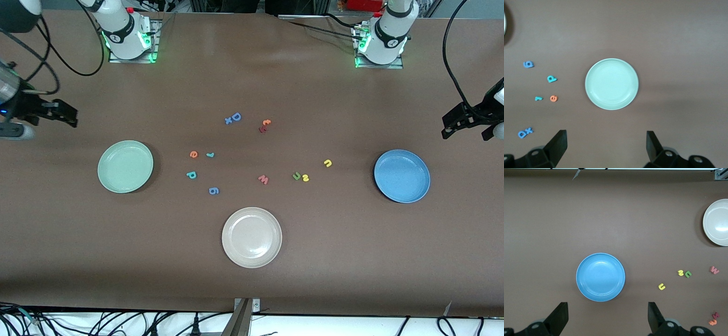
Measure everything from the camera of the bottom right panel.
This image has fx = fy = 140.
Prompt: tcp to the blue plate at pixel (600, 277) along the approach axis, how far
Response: 395 mm

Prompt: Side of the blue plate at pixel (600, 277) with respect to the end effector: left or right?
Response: Left

